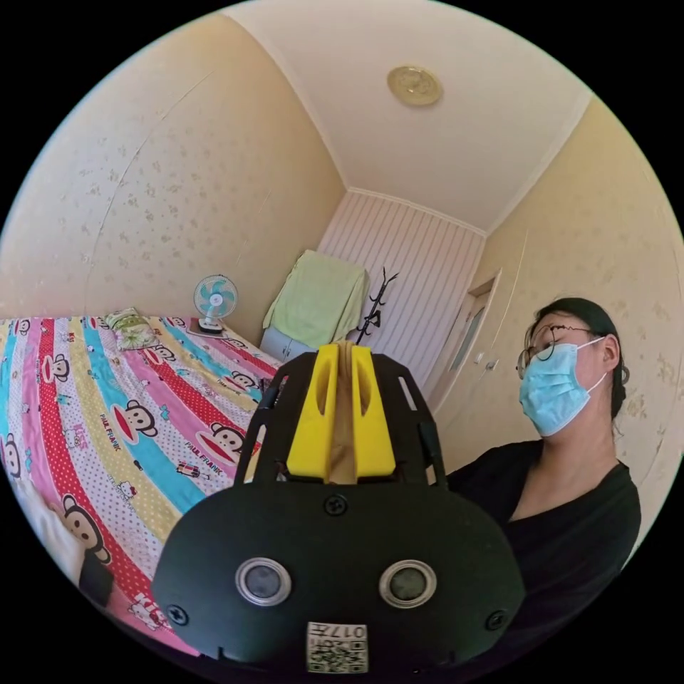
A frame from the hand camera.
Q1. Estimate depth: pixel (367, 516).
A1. ~44 millimetres.

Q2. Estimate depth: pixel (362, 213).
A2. ~2653 millimetres.

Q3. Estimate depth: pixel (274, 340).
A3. ~2477 millimetres.

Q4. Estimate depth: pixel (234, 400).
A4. ~904 millimetres.

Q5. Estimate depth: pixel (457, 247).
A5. ~2480 millimetres.

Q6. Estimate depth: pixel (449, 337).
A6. ~2545 millimetres.

